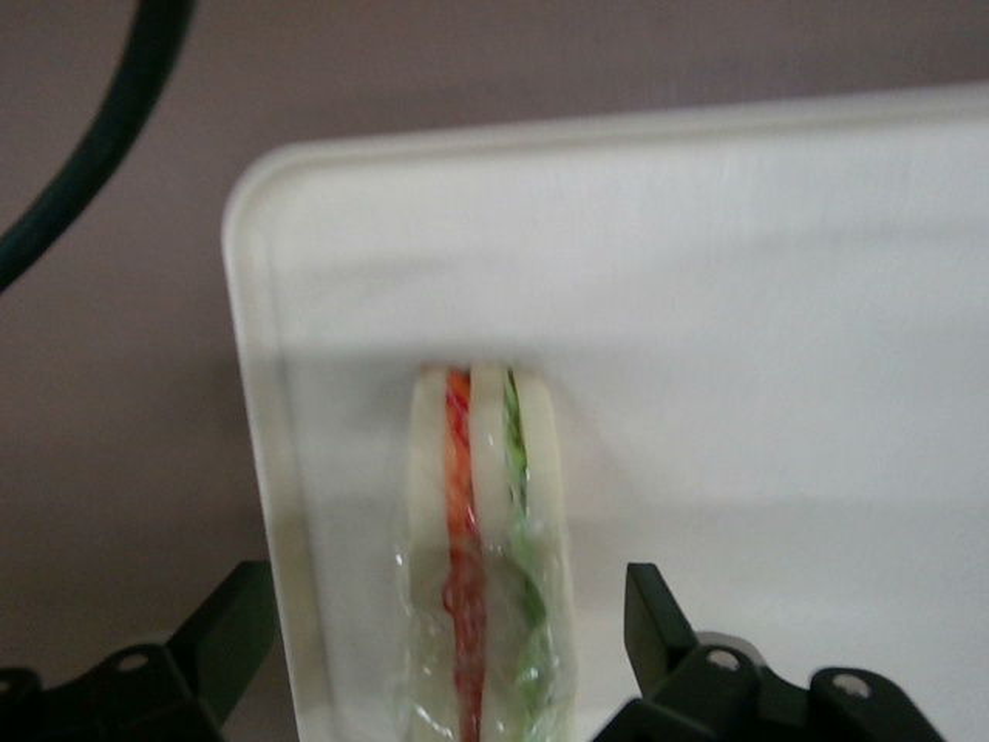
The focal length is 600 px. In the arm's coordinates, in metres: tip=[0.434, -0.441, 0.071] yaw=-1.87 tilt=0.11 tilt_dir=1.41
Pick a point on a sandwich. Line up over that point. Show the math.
Sandwich: pixel (479, 572)
Where the gripper would land: (455, 568)
Error right in the picture: about 0.007 m
Error up in the picture: about -0.001 m
Picture right, in the arm's axes = (cos(yaw), sin(yaw)) = (cos(-1.87), sin(-1.87)) = (-0.295, -0.956)
Picture up, in the arm's axes = (-sin(yaw), cos(yaw)) = (0.956, -0.295)
Move = error right * picture right + error up * picture up = 0.007 * (-0.295, -0.956) + (-0.001) * (0.956, -0.295) = (-0.003, -0.006) m
New position = tip + move = (0.434, -0.441) + (-0.003, -0.006) = (0.431, -0.447) m
Distance to move = sqrt((-0.003)^2 + (-0.006)^2) = 0.007 m
Lined up before the move (within 0.02 m)? 0.007 < 0.02, so yes
